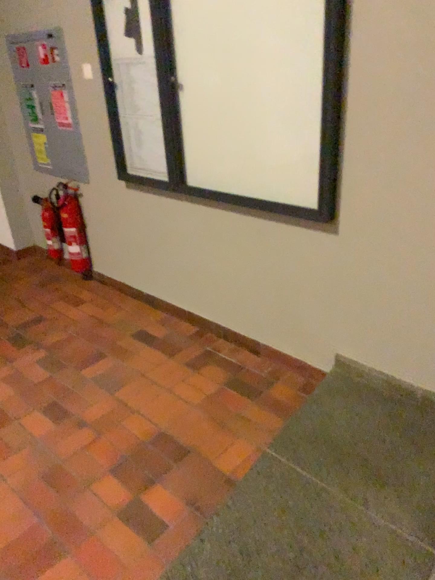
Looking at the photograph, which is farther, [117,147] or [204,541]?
[117,147]

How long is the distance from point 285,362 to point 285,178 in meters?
0.99

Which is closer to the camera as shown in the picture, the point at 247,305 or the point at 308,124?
the point at 308,124

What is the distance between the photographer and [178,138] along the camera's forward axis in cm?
249

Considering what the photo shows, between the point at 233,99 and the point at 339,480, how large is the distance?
1.66m

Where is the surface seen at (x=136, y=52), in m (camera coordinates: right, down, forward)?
(-0.42, -1.22, 2.50)

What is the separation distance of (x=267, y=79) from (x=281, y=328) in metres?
1.21

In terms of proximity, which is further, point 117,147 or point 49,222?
point 49,222

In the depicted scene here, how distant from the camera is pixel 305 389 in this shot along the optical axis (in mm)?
2402

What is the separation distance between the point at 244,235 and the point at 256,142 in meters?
0.49

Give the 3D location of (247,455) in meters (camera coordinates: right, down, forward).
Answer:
(0.13, 0.73, 2.02)

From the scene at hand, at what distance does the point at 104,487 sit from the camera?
1917mm

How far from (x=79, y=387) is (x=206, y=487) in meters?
0.97

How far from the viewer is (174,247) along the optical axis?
114 inches

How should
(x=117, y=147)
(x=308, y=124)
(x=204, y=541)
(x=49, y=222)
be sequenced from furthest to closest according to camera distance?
(x=49, y=222) → (x=117, y=147) → (x=308, y=124) → (x=204, y=541)

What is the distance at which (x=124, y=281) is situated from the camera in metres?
3.45

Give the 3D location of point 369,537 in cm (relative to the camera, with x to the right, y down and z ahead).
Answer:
(48, 79, 149)

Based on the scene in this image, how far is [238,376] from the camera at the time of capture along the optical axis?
8.31 feet

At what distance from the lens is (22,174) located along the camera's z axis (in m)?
3.99

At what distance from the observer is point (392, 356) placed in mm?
2068

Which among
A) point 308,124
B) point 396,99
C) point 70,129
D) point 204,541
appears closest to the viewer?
point 204,541

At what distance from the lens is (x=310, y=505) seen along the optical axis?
63.2 inches

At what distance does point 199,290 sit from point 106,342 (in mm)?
656
